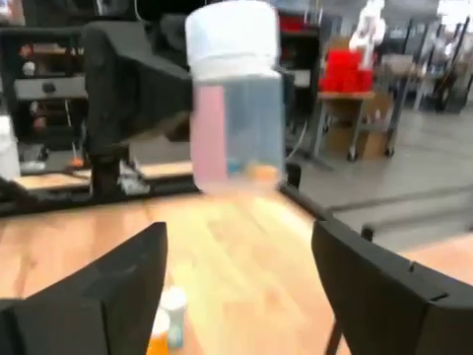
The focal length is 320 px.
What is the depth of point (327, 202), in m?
2.530
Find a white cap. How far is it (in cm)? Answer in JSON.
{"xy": [232, 28], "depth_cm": 10.0}
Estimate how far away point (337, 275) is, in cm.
8.9
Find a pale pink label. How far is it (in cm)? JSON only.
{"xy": [208, 146], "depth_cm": 10.6}
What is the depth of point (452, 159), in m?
3.608
